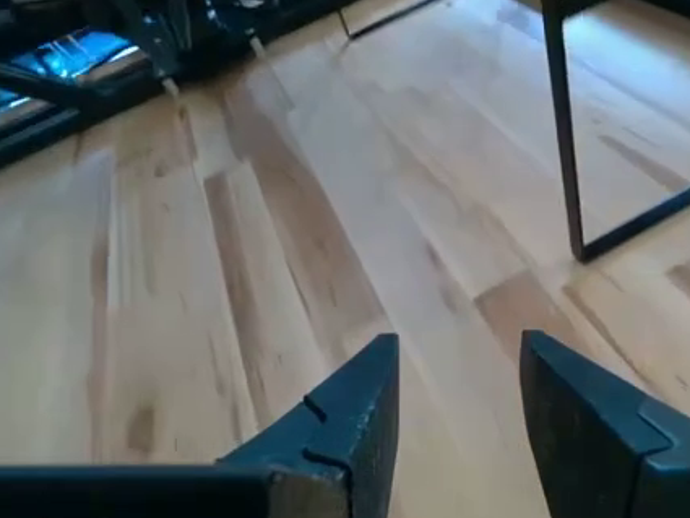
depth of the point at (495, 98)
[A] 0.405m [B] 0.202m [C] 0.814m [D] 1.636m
A
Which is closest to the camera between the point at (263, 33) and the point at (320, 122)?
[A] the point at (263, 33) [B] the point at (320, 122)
B
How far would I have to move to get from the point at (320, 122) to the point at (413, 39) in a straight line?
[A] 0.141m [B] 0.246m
A
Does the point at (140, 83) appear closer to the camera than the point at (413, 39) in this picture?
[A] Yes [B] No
B
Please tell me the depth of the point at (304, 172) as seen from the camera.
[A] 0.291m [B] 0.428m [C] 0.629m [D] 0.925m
B
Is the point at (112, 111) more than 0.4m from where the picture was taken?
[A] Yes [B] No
A
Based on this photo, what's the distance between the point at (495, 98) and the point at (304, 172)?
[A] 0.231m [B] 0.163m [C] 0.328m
B
